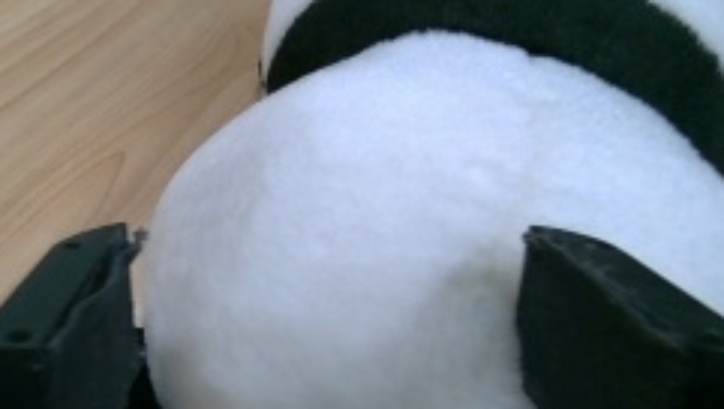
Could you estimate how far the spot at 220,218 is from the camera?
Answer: Around 12.6cm
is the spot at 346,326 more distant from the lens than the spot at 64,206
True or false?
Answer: False
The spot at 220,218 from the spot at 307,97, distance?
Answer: Around 2.9cm
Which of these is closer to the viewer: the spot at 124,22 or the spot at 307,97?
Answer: The spot at 307,97
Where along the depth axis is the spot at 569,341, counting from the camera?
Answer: Around 8.3cm
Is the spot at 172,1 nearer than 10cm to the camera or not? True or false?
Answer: False
